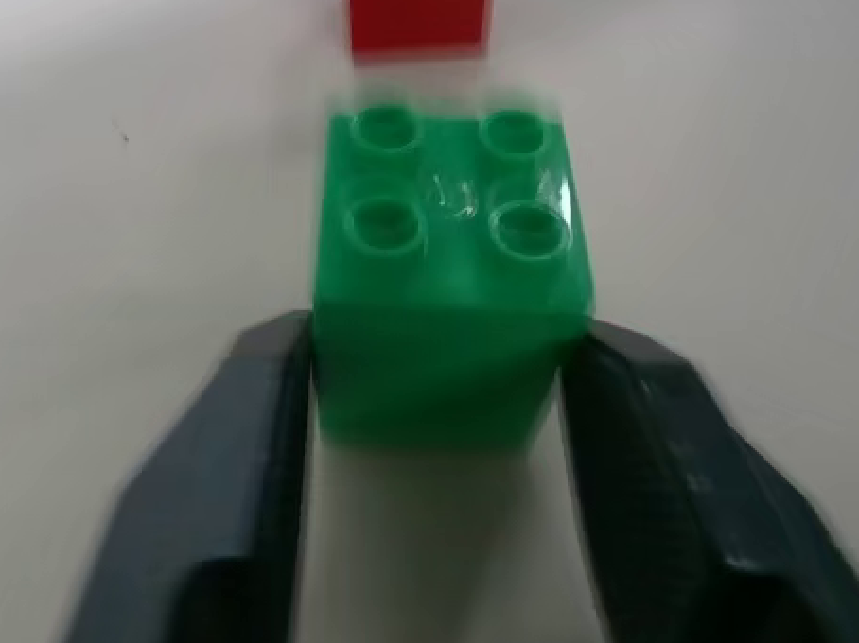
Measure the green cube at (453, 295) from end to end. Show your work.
Real size ≈ 4.6 cm
Edges: (446, 447), (462, 116)
Size in the image = sqrt((462 - 446)^2 + (447 - 116)^2) = 331 px
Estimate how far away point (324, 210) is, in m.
0.095
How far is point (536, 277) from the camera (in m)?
0.088
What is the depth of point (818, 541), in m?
0.066
